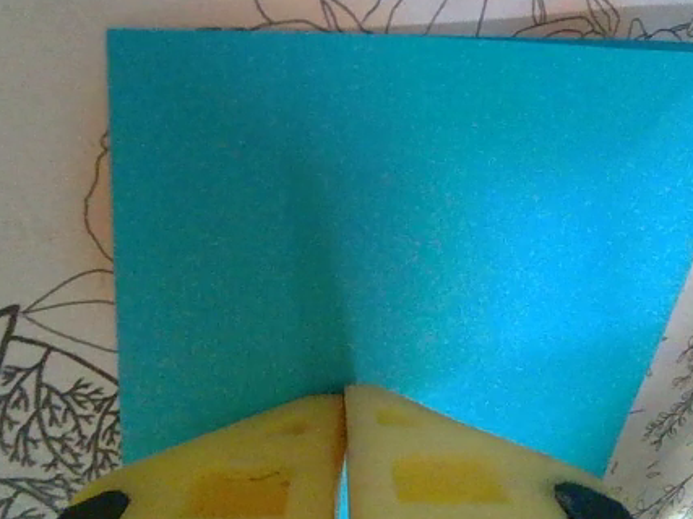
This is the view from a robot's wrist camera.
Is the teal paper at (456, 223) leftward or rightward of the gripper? Right
